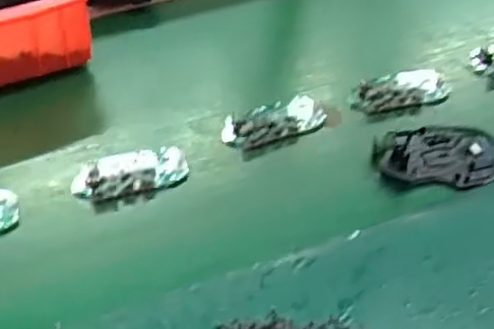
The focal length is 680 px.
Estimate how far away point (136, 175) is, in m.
0.598
